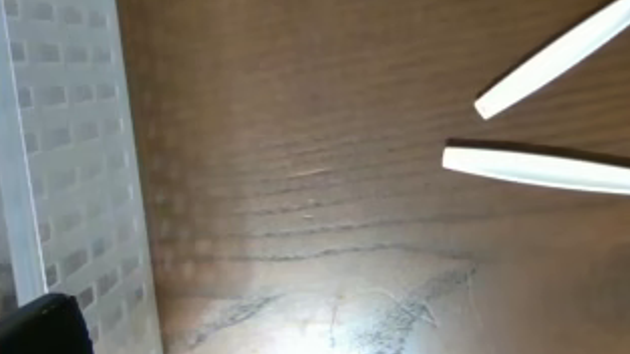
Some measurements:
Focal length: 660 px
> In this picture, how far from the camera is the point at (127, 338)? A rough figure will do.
around 26 centimeters
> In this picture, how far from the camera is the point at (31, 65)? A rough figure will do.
around 20 centimeters
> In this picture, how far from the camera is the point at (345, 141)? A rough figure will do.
around 26 centimeters
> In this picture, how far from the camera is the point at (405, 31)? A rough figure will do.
around 25 centimeters
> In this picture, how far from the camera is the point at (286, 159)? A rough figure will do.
around 27 centimeters
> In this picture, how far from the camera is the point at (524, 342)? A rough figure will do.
around 26 centimeters
